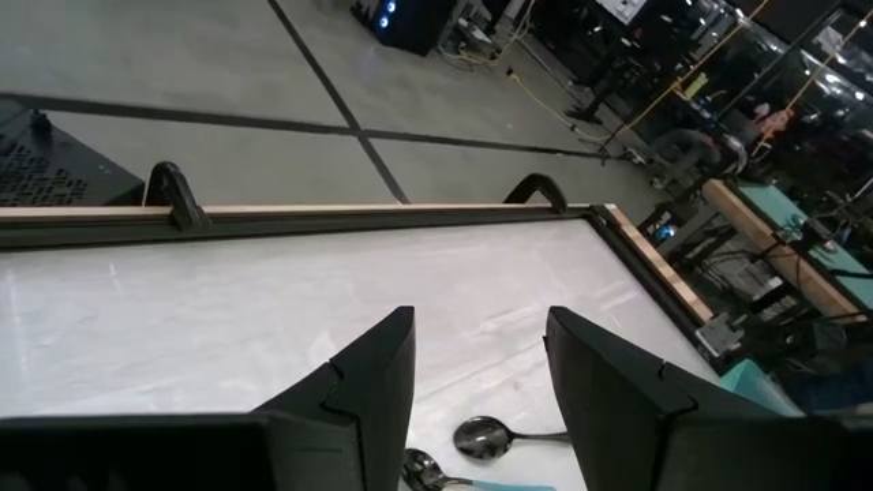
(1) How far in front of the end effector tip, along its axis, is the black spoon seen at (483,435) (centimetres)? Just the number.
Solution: 22.0
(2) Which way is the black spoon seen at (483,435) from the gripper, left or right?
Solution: right
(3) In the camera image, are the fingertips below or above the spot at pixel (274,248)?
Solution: below
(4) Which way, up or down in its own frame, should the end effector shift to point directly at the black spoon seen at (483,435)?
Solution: down
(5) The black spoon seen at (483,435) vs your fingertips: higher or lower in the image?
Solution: lower
